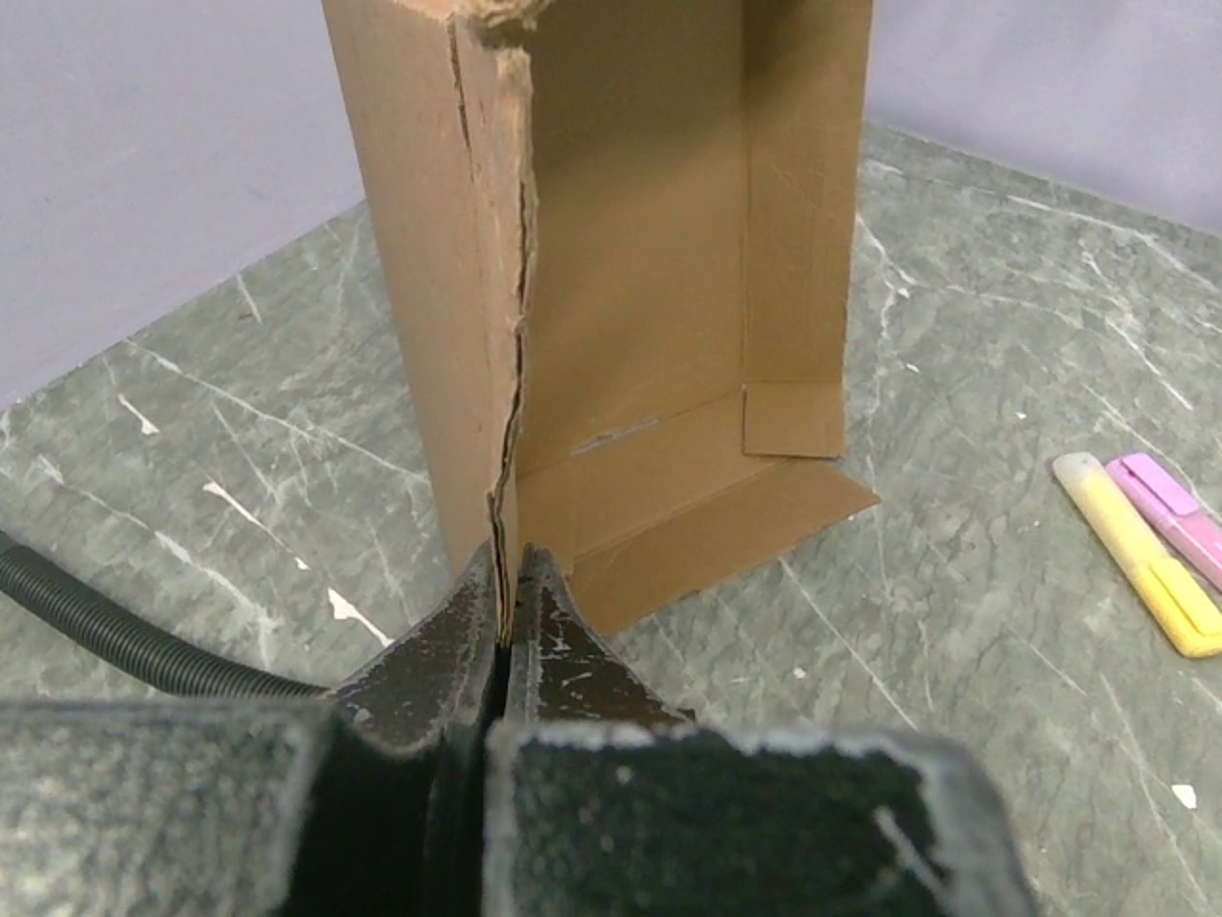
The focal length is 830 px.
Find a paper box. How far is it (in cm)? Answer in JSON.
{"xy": [606, 142], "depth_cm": 37.5}
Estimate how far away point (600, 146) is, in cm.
37.5
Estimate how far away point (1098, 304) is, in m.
0.541
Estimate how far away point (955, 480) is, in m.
0.454
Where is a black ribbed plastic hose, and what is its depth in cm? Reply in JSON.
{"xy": [144, 650], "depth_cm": 39.0}
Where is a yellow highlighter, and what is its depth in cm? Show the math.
Pixel: (1179, 602)
Endpoints: (1063, 456), (1216, 654)
Apparent size = sqrt((1216 - 1063)^2 + (654 - 456)^2) = 250 px
True size ≈ 11.9 cm
Depth = focal length * true size / apparent size = 830 * 11.9 / 250 = 39.5 cm
